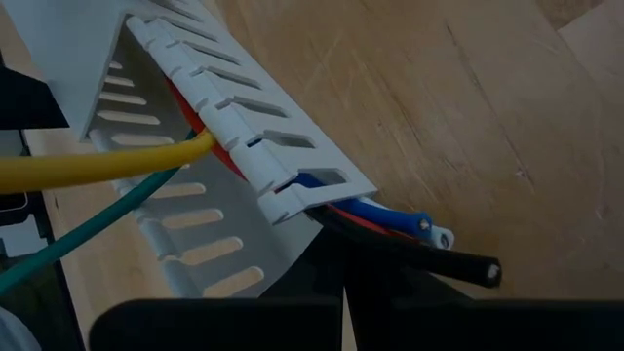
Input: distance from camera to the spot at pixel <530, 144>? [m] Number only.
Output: 0.084
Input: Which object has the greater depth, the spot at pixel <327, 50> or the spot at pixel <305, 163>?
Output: spot at pixel <327, 50>
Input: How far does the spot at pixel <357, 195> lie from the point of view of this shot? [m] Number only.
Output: 0.083
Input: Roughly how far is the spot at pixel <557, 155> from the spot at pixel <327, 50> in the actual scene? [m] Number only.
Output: 0.083
